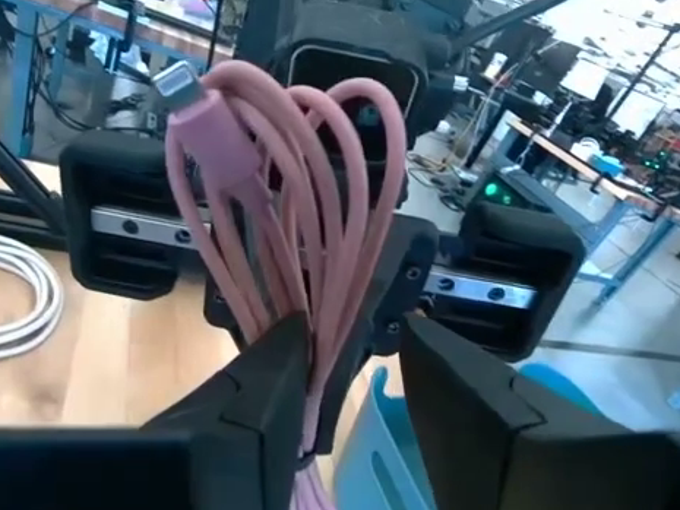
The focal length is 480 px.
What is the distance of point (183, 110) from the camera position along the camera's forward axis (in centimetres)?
9.0

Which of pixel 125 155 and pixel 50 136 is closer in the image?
pixel 125 155

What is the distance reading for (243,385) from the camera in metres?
0.069

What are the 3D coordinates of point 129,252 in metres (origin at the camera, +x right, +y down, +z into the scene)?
(-0.085, -0.001, 0.187)

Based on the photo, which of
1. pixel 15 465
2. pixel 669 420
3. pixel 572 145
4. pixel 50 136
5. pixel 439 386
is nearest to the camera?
pixel 15 465

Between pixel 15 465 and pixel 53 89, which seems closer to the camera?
pixel 15 465

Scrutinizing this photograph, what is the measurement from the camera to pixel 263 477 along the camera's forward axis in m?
0.060

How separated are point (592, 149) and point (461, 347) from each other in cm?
368.2

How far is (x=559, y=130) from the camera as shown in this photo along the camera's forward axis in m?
3.652

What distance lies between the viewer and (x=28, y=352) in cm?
39.9

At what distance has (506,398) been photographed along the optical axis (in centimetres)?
6.9

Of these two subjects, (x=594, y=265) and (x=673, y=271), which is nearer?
(x=594, y=265)

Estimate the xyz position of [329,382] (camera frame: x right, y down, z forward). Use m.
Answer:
(-0.003, 0.032, 0.121)

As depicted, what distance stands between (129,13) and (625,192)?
2.911 metres

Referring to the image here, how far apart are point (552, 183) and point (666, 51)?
4.213 feet

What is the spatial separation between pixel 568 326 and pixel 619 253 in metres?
0.862

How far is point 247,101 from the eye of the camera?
94mm

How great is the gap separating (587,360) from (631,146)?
5.447 feet

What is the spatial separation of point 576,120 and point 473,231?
3957 mm

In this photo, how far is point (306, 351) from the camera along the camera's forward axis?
9.7cm

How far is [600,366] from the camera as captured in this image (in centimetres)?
280.2

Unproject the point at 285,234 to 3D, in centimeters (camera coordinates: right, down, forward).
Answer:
(-1.3, -0.5, 11.0)

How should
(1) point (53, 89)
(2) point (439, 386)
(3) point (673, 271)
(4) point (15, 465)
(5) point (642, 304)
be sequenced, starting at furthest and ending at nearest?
(3) point (673, 271) → (5) point (642, 304) → (1) point (53, 89) → (2) point (439, 386) → (4) point (15, 465)
